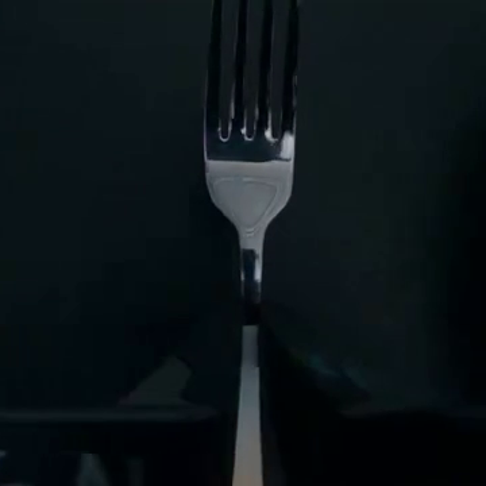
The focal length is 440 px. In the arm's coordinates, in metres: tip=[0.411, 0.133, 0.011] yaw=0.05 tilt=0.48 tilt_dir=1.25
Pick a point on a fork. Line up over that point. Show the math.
Fork: pixel (249, 203)
Going straight down, the gripper lands at: (242, 320)
Error right in the image ≈ -0.004 m
Error up in the image ≈ 0.029 m
Image right, in the arm's axes = (cos(yaw), sin(yaw)) = (cos(0.05), sin(0.05)) = (0.999, 0.050)
Image up, in the arm's axes = (-sin(yaw), cos(yaw)) = (-0.050, 0.999)
Move = error right · image right + error up · image up = -0.004 · (0.999, 0.050) + 0.029 · (-0.050, 0.999) = (-0.005, 0.029) m
Goal = tip + move = (0.411, 0.133) + (-0.005, 0.029) = (0.406, 0.162) m
Length of the move = √((-0.005)² + 0.029²) = 0.029 m
Lined up already (within 0.02 m)? 0.029 ≥ 0.02, so no
